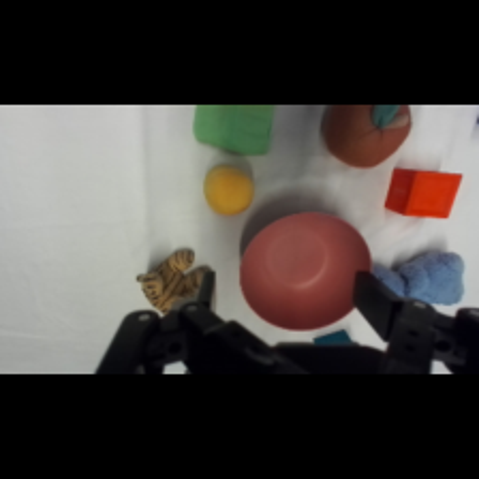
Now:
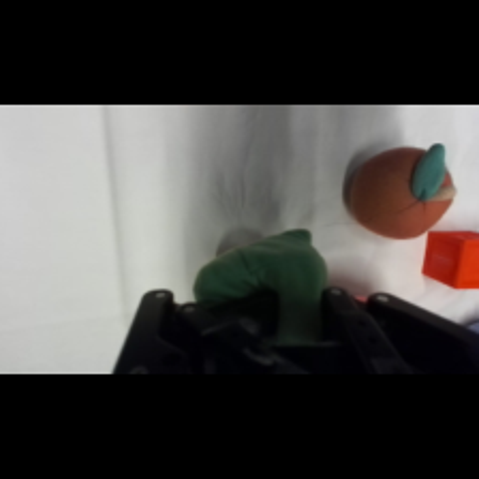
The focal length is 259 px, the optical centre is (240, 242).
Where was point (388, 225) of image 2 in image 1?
[350, 151]
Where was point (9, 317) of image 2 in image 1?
[34, 215]
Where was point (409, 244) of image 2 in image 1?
[375, 179]
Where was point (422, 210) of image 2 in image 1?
[379, 137]
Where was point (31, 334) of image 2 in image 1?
[51, 231]
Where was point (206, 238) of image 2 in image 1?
[198, 158]
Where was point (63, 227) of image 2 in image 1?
[78, 139]
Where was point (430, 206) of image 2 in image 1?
[386, 134]
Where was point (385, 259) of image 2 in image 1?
[353, 191]
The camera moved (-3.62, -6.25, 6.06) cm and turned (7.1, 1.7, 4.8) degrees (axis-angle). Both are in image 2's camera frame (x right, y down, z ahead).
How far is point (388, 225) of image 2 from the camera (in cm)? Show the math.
Same point in image 1: (350, 151)
Lens distortion: small
With the camera's turn undone = (350, 151) rotated by (-7.1, -1.7, -4.8) degrees = (331, 178)
Shift in x = 331 - 388 = -57 px
Pixels from centre = 331 - 240 = 91 px
Depth = (focal length · move right - pixels from centre · move ahead) / shift = (259 · (-3.62) - 91 · 6.06) / (-57) = (-937.58 - 551.46) / (-57) = -1489.04 / (-57) = 26.1 cm
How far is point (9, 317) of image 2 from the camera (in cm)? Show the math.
Same point in image 1: (34, 215)
Lens distortion: small
With the camera's turn undone = (34, 215) rotated by (-7.1, -1.7, -4.8) degrees = (21, 265)
Shift in y = 265 - 317 = -52 px
Pixels from centre = 265 - 242 = 23 px
Depth = (focal length · move down - pixels from centre · move ahead) / shift = (259 · (-6.25) - 23 · 6.06) / (-52) = (-1618.75 - 139.38) / (-52) = -1758.13 / (-52) = 33.8 cm
